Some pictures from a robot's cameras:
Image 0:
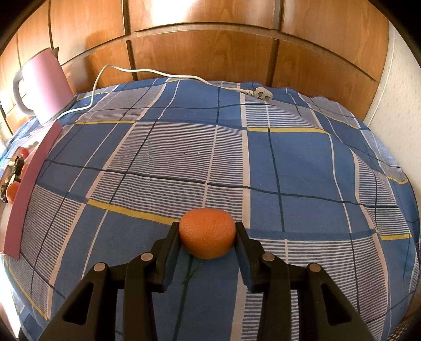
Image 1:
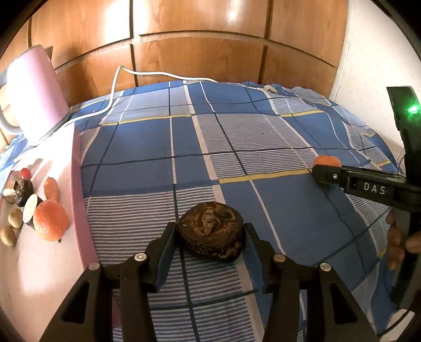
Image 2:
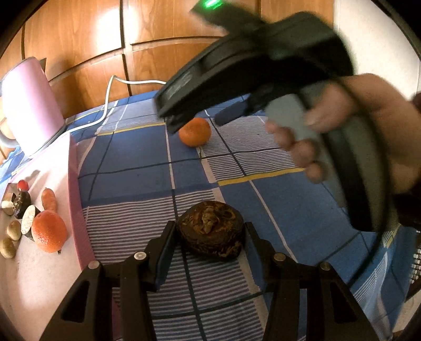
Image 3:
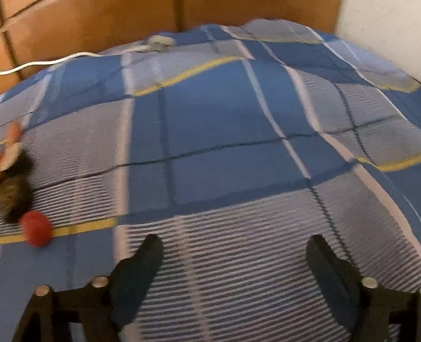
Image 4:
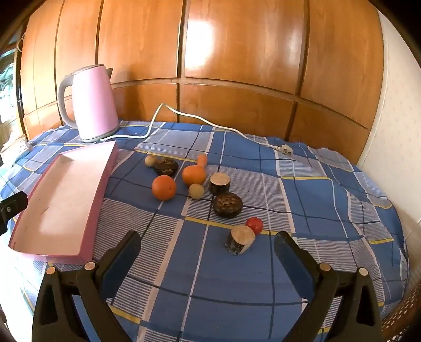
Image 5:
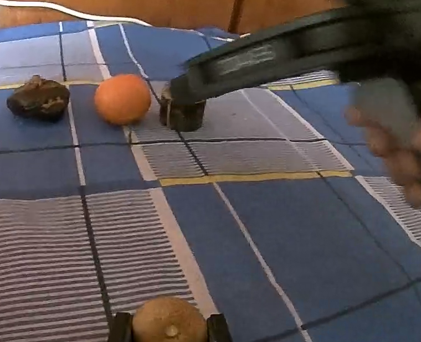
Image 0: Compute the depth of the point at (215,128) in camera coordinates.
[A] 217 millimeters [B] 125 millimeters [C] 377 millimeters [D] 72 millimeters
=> A
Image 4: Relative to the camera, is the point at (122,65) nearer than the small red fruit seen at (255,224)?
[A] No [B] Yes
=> A
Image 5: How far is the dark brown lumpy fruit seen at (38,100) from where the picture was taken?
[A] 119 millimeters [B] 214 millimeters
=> B
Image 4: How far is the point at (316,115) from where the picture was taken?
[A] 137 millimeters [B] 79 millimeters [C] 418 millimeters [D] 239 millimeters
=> C
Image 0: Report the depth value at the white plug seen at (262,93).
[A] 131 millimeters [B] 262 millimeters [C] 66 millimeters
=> B
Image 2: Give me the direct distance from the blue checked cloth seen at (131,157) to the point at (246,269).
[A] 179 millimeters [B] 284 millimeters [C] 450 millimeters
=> A
